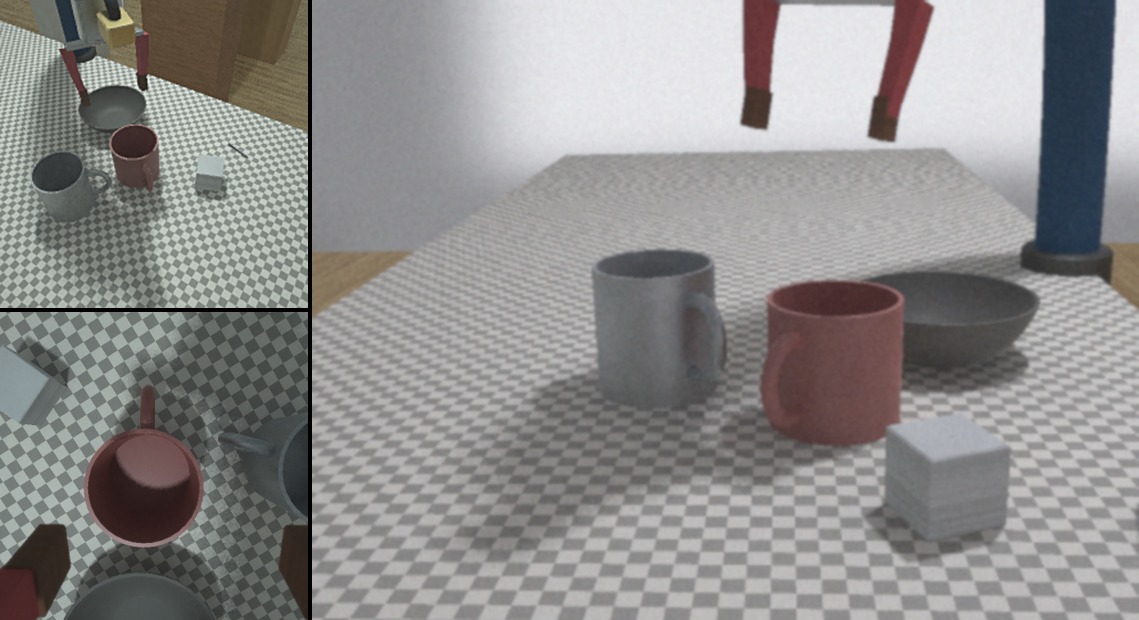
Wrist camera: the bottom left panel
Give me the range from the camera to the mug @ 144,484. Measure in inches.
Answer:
About 11.4 in.
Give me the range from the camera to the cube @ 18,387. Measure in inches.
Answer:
About 9.6 in.
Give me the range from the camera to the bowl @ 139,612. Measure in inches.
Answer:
About 11.9 in.
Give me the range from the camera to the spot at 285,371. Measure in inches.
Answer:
About 11.0 in.
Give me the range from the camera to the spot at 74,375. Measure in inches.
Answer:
About 11.3 in.
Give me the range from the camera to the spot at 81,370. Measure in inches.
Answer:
About 11.3 in.
